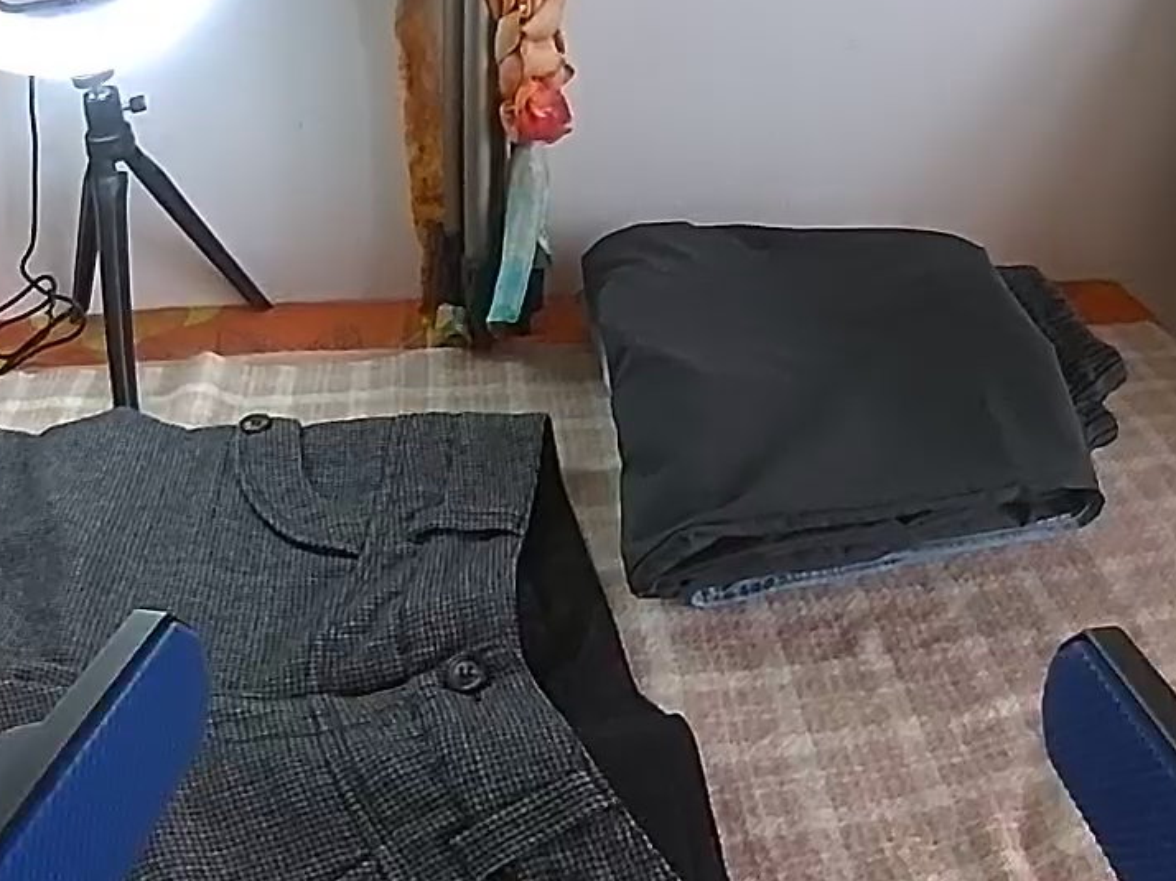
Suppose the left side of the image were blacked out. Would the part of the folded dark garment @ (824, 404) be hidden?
no
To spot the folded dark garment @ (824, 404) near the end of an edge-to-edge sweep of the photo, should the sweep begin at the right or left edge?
left
